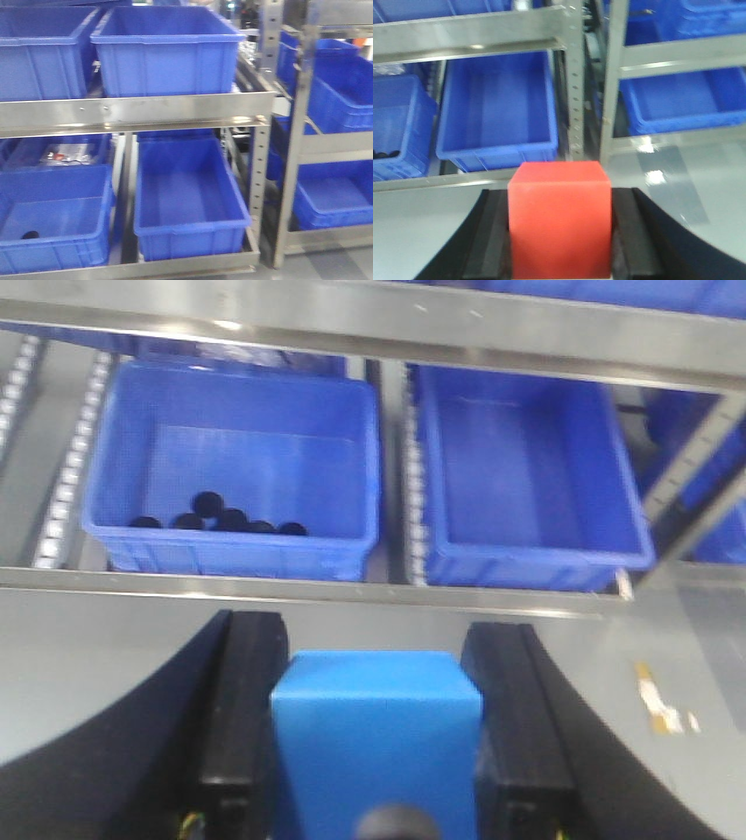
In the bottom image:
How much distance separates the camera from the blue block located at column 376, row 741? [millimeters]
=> Its depth is about 94 mm.
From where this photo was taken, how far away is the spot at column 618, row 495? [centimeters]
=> 105 cm from the camera.
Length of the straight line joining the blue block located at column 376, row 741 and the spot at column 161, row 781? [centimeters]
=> They're about 4 cm apart.
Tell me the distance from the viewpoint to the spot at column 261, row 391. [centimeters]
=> 101 cm.
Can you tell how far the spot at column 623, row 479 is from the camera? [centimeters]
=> Roughly 105 cm from the viewpoint.
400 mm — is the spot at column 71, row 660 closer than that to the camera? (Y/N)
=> N.
